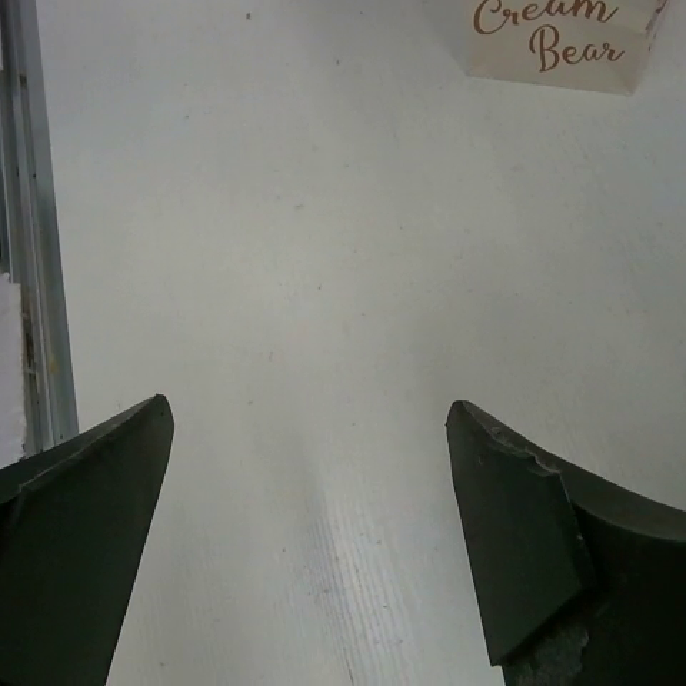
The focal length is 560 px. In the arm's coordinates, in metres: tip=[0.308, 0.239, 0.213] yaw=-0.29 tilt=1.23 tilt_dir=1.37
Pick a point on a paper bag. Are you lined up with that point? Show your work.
Paper bag: at (570, 43)
Going straight down, the gripper lands at: (407, 485)
Error right in the image: about 0.117 m
Error up in the image: about 0.255 m
Image right, in the arm's axes = (cos(yaw), sin(yaw)) = (cos(-0.29), sin(-0.29)) = (0.958, -0.286)
Image up, in the arm's axes = (-sin(yaw), cos(yaw)) = (0.286, 0.958)
Move = error right * image right + error up * image up = 0.117 * (0.958, -0.286) + 0.255 * (0.286, 0.958) = (0.185, 0.211) m
Goal = tip + move = (0.308, 0.239) + (0.185, 0.211) = (0.493, 0.450) m
Distance to move = sqrt(0.185^2 + 0.211^2) = 0.281 m
Lined up (within 0.02 m)? 0.281 >= 0.02, so no
